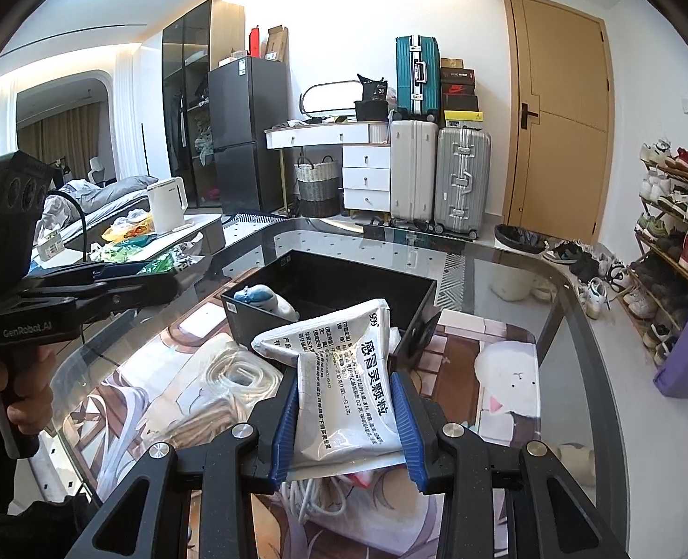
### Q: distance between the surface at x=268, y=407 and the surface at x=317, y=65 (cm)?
267.8 cm or so.

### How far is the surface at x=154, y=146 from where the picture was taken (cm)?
The surface at x=154, y=146 sits about 247.0 cm away.

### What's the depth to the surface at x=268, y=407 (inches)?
Its depth is about 3.4 in.

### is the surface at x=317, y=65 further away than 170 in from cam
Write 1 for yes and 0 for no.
0

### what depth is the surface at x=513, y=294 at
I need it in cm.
Looks like 40.6 cm.

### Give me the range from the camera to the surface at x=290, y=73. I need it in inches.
It's 81.6 in away.

